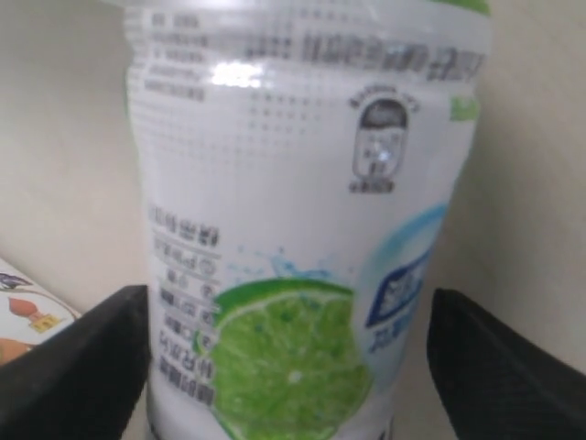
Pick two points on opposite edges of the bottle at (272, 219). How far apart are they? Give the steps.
Actual size ≈ 5.3 cm
Endpoints: (147, 219), (442, 219)
Size in the image = 442 − 147 = 295 px
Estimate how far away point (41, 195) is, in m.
0.164
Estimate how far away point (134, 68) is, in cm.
7.5
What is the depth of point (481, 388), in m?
0.093
